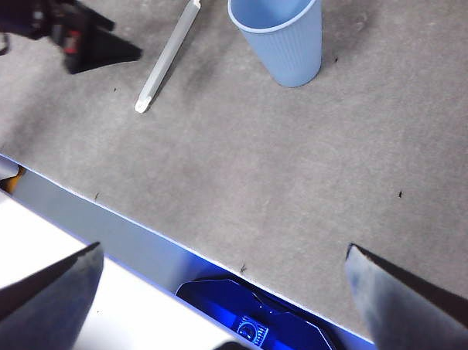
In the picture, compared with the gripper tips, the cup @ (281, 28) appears higher.
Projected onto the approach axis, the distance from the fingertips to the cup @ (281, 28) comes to 8.0 in.
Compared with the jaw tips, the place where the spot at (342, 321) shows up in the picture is lower.
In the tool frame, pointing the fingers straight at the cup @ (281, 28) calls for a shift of 1.8 in right and 3.5 in up.
